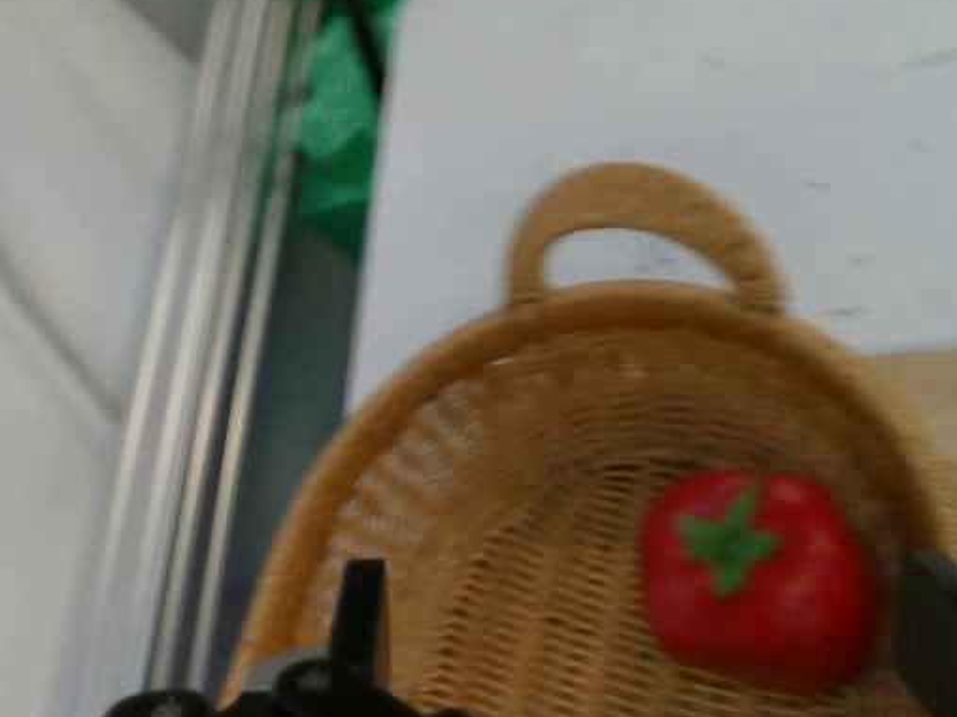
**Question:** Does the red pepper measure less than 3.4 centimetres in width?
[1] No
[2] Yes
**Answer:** [1]

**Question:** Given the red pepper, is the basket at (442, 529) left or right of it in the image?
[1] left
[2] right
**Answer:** [1]

